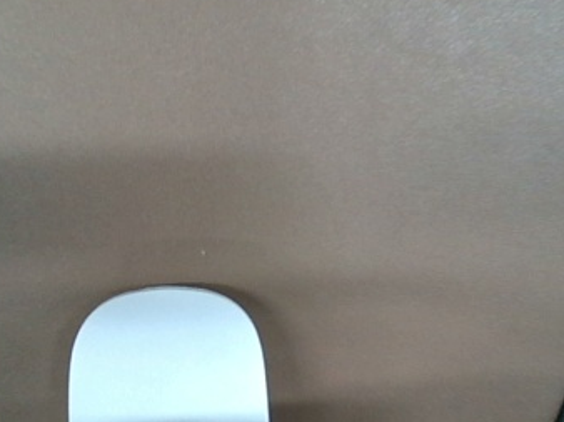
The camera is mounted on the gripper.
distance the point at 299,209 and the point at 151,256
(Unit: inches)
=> Roughly 1.8 in in a straight line.
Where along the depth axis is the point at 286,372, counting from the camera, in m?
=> About 0.199 m.
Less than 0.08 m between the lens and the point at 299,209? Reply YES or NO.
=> NO
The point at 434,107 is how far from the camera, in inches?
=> Close to 7.5 in.
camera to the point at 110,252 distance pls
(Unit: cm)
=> 19.0 cm or so.
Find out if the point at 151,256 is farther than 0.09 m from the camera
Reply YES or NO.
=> YES
